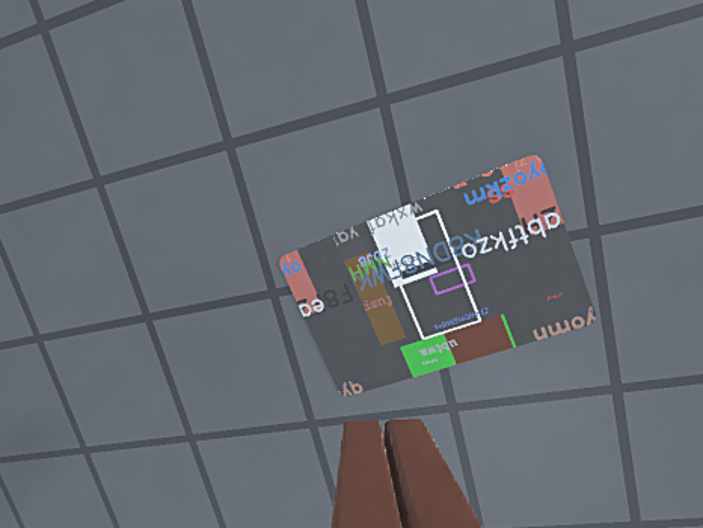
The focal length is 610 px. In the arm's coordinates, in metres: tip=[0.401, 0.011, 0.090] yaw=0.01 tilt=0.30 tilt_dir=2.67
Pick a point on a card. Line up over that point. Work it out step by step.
Card: pixel (441, 281)
Going straight down, the gripper lands at: (433, 263)
Error right in the picture: about 0.003 m
Error up in the picture: about -0.006 m
Picture right, in the arm's axes = (cos(yaw), sin(yaw)) = (cos(0.01), sin(0.01)) = (1.000, 0.010)
Picture up, in the arm's axes = (-sin(yaw), cos(yaw)) = (-0.010, 1.000)
Move = error right * picture right + error up * picture up = 0.003 * (1.000, 0.010) + (-0.006) * (-0.010, 1.000) = (0.003, -0.006) m
Goal = tip + move = (0.401, 0.011) + (0.003, -0.006) = (0.404, 0.005) m
Distance to move = sqrt(0.003^2 + (-0.006)^2) = 0.007 m
Lined up to begin with (within 0.02 m)? 0.007 < 0.02, so yes
